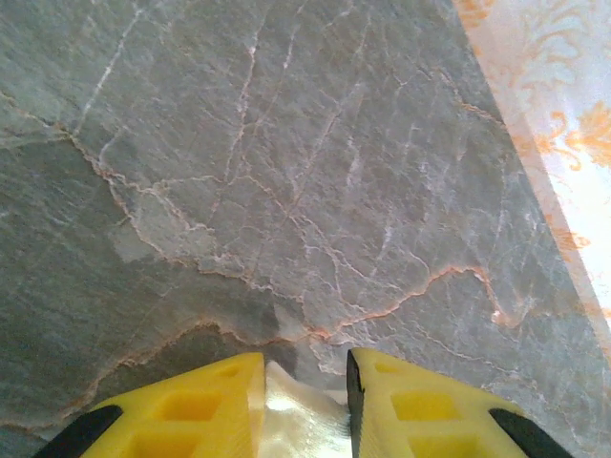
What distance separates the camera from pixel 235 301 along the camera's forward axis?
9.6 cm

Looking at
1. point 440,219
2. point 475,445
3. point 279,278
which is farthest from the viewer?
point 440,219

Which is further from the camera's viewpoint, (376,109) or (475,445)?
(376,109)

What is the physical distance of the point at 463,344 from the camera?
153 millimetres

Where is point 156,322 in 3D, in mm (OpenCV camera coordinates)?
(-33, 22, 86)

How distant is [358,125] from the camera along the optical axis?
111 mm

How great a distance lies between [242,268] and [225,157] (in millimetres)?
28

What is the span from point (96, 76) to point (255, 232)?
0.159ft

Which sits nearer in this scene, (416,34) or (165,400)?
(165,400)

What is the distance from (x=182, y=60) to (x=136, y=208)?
0.113 feet

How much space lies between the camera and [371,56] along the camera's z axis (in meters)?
0.110

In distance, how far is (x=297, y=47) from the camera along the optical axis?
0.097 meters

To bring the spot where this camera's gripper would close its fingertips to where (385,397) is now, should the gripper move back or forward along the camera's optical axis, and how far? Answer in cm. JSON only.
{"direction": "back", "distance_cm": 2.6}

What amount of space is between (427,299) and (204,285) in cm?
8.4

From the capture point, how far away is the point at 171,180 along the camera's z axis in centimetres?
8.5

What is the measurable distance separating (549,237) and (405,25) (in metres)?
0.128

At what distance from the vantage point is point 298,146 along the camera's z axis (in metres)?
0.101

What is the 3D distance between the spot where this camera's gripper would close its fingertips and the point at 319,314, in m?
0.021

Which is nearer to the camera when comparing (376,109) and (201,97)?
(201,97)

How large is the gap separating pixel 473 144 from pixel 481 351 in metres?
0.088

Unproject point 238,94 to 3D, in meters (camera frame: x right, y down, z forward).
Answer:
(-0.015, -0.033, 0.090)

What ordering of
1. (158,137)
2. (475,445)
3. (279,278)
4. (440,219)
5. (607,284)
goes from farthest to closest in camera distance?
1. (607,284)
2. (440,219)
3. (279,278)
4. (158,137)
5. (475,445)

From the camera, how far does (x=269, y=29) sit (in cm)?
9.3

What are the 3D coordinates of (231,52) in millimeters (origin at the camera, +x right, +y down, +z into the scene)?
(-16, -42, 88)

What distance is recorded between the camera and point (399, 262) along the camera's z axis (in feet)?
0.416

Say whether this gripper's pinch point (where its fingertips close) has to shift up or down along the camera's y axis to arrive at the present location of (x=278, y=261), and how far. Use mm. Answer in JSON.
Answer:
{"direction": "up", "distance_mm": 26}

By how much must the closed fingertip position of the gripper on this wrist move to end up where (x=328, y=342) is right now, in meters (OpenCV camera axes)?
(0.007, 0.000, 0.021)
